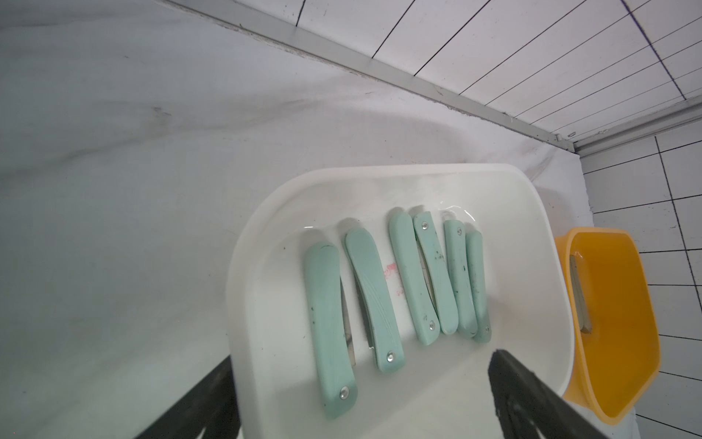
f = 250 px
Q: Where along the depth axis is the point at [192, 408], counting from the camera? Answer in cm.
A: ~7.0cm
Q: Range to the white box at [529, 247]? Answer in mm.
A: ~224mm
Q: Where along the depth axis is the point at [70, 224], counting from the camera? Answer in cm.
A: ~11.5cm
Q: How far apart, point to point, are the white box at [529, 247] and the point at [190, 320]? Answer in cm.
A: ~26.5cm
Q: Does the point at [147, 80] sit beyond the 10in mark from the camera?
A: no
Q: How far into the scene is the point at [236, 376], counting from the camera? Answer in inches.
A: ~3.2in
